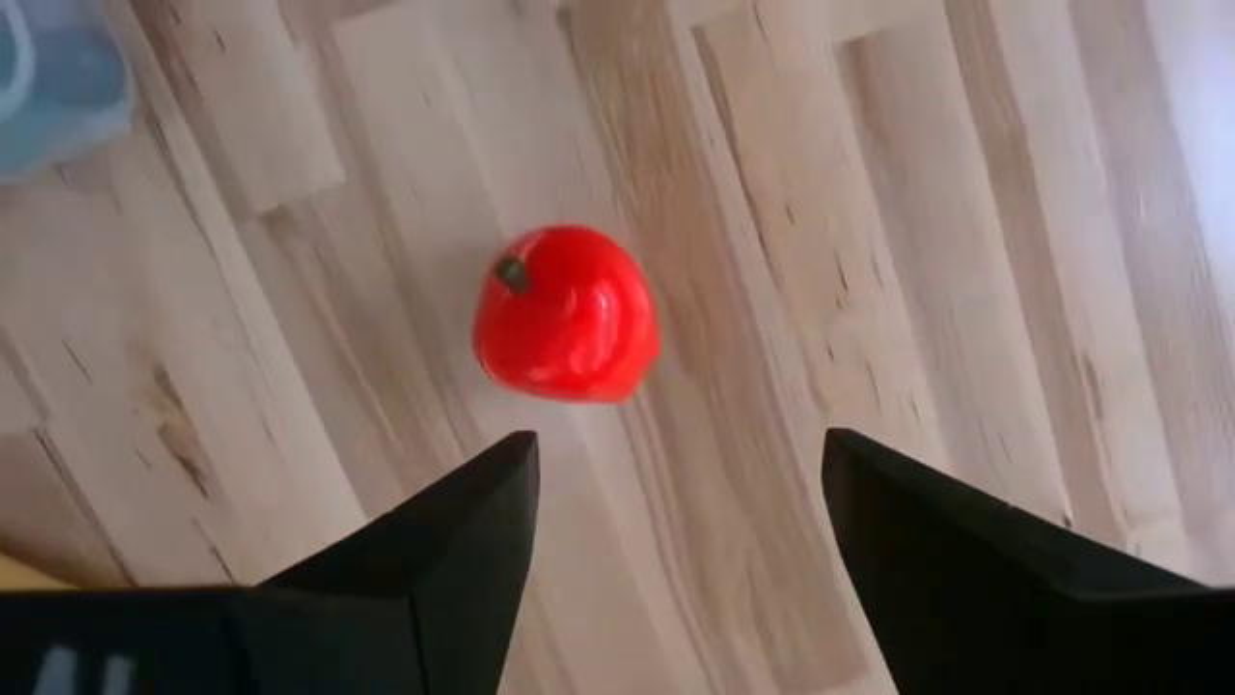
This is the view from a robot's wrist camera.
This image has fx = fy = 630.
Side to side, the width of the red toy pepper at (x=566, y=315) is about 56 mm.
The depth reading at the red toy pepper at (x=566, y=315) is 180 mm.
